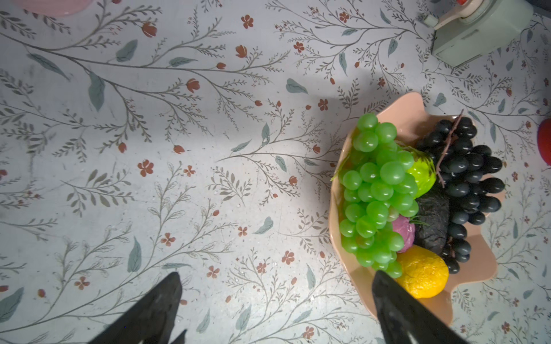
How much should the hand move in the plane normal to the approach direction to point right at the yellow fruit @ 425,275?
To center the yellow fruit @ 425,275 on the tool axis, the gripper moves 16.9 centimetres right and 10.7 centimetres down.
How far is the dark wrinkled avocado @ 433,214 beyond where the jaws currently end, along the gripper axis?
12.7 centimetres more.
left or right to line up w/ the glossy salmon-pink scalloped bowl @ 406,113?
right
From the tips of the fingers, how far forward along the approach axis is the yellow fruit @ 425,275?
Roughly 8.2 centimetres.
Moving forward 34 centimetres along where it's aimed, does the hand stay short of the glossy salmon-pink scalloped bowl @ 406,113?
No
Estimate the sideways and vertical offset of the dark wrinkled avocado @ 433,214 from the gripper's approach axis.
Aligning the claw with the dark wrinkled avocado @ 433,214 in the gripper frame takes 19.5 centimetres right and 6.3 centimetres down.
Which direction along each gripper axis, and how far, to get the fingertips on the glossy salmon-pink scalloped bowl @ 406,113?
Shift 16.8 centimetres right, 3.8 centimetres up and 18.9 centimetres forward.
